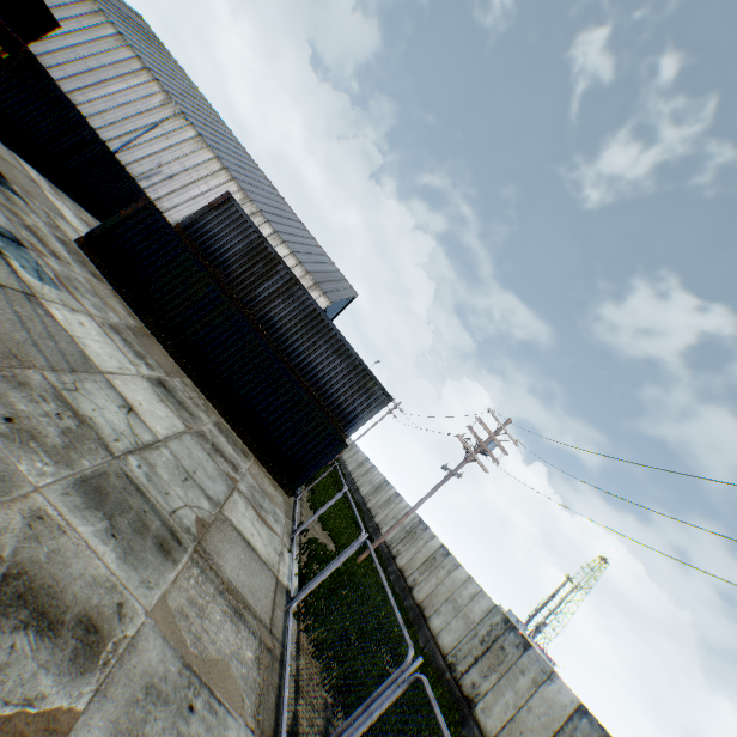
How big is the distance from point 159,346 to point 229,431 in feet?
13.0

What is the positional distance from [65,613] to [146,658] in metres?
1.04

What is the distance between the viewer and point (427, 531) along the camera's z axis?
77.9 feet

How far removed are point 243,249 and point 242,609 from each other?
1489 cm

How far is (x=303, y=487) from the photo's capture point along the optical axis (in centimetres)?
1987

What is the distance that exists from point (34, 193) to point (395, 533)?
84.3 ft

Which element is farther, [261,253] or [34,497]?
[261,253]

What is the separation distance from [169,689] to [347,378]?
46.4 feet

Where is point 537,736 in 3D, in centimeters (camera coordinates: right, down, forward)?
(477, 1038, 1086)

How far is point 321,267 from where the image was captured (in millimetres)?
48412

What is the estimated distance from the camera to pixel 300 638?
316 inches

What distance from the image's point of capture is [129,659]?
400 centimetres

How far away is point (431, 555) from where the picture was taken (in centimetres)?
2142

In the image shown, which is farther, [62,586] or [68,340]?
[68,340]

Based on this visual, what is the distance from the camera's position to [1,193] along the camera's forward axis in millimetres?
10715

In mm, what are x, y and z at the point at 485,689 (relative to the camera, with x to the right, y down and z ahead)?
(3931, 10852, 13002)

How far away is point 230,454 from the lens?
12159 mm

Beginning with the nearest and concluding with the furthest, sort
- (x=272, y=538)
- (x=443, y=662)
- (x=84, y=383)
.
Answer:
(x=84, y=383) → (x=272, y=538) → (x=443, y=662)

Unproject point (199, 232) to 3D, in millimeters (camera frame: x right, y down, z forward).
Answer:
(-7583, -6082, 17107)

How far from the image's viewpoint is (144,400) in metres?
9.16

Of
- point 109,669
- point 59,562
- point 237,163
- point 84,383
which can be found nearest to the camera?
point 109,669

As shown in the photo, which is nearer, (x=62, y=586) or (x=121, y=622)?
(x=62, y=586)

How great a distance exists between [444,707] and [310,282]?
3790cm
